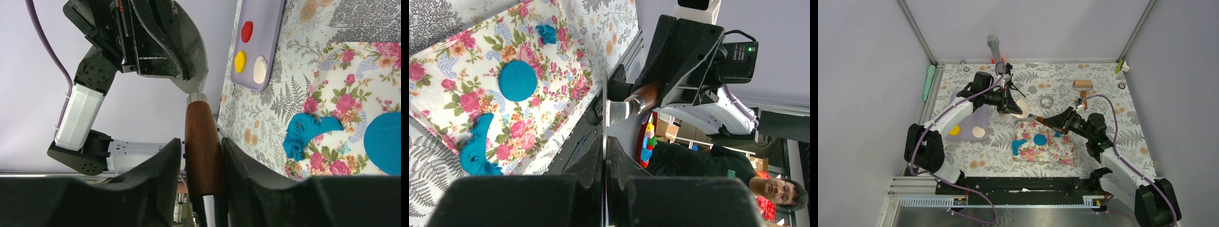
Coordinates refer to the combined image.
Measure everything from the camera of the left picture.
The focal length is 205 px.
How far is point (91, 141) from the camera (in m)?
0.486
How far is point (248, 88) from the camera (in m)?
0.521
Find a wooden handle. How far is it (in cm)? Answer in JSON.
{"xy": [198, 118], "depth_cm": 14.8}
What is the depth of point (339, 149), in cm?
26.2
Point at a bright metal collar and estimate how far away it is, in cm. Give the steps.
Pixel: (196, 98)
Opposite edges: (186, 99), (207, 97)
Size in the image = √((207 − 186)² + (99 − 97)²) = 21 px
Real size ≈ 1.8 cm
Depth = focal length × real size / size in the image = 205 × 1.8 / 21 = 17.6 cm
